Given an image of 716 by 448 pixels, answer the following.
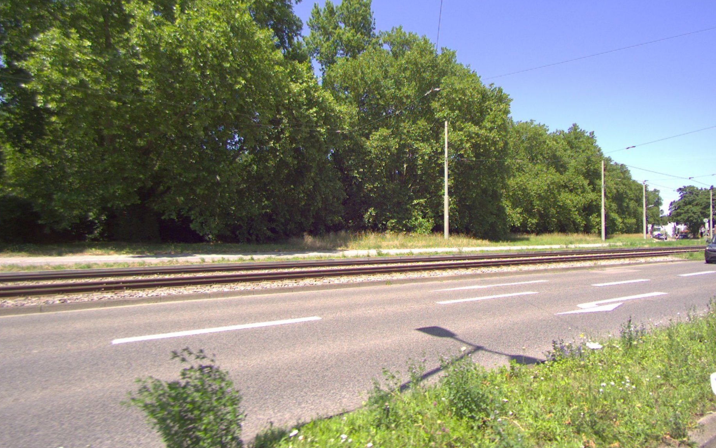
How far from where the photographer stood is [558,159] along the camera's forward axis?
236 ft

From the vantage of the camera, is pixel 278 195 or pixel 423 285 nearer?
pixel 423 285

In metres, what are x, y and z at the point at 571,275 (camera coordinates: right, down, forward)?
(7.34, 1.70, 13.14)

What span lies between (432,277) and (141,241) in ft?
64.8

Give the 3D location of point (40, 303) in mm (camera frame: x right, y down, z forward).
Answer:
(-6266, 1496, 7563)

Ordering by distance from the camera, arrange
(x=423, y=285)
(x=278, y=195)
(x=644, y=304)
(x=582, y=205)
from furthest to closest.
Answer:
(x=582, y=205) → (x=278, y=195) → (x=423, y=285) → (x=644, y=304)

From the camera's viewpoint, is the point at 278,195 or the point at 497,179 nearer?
the point at 278,195

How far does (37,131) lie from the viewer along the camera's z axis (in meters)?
20.2

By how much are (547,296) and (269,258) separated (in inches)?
451

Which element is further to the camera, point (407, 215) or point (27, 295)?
point (407, 215)

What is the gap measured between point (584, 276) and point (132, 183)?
21.5 m

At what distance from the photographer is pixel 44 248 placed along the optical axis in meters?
19.1

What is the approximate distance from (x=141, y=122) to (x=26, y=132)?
891 centimetres

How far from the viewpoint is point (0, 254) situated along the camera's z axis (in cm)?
1652

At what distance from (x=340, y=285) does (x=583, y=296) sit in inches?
234

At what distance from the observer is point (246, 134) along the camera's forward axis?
20.3m

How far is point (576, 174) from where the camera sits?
222 ft

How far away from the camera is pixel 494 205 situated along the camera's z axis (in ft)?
158

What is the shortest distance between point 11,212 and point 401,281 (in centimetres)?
2168

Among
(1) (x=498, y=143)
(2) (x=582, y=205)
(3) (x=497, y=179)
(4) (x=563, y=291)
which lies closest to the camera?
(4) (x=563, y=291)

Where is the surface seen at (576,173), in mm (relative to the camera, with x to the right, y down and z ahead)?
(38998, -8701, 68224)

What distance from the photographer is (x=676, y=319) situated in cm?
586

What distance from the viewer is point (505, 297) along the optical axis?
8.57 metres
